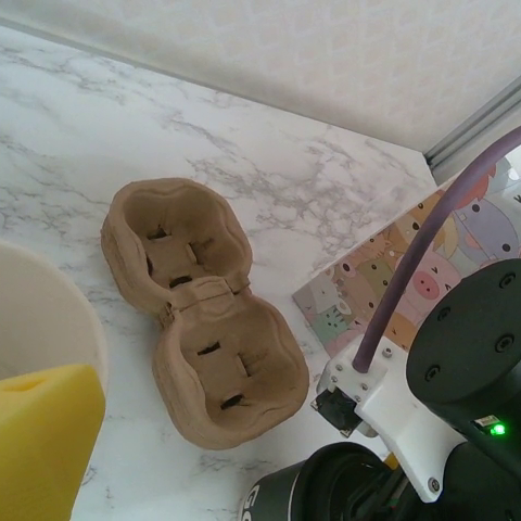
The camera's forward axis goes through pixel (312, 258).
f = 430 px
What is the position of the brown two-cup pulp carrier expressed in the camera frame? Axes: x right, y up, z forward. Answer in inches.
Answer:
(-3.3, -1.7, 12.5)
The colourful card's position minus the fingertip position, in camera axes x right, y up, z forward, units of inches: what is it?
Answer:
(4.2, 1.1, 9.8)
